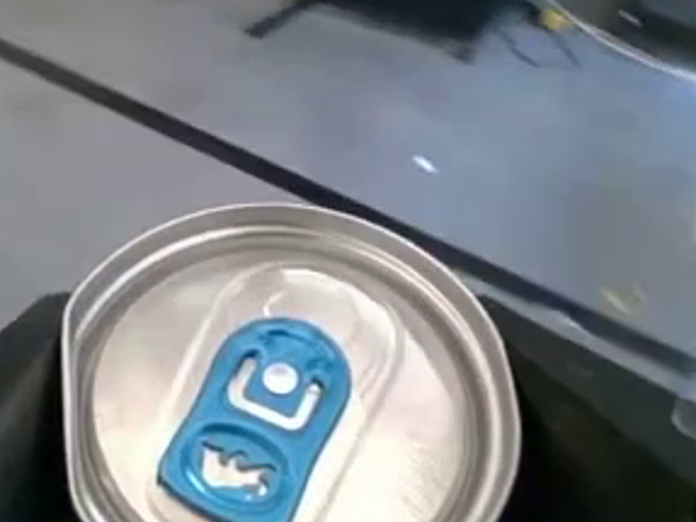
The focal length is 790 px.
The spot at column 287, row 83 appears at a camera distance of 210 cm.
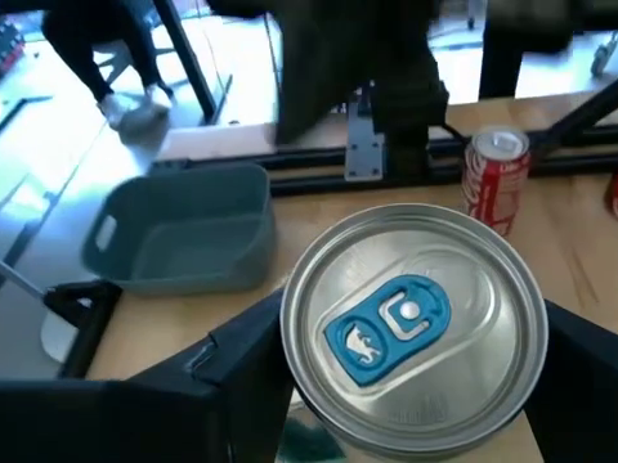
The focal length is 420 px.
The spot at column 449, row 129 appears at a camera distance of 54 cm.
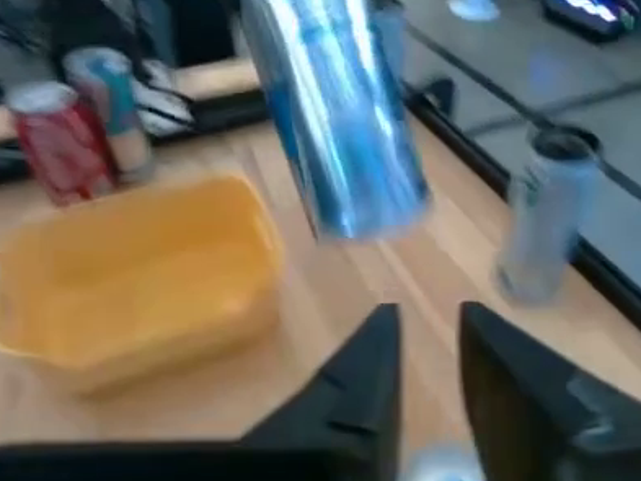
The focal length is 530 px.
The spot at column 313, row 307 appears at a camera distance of 47 cm.
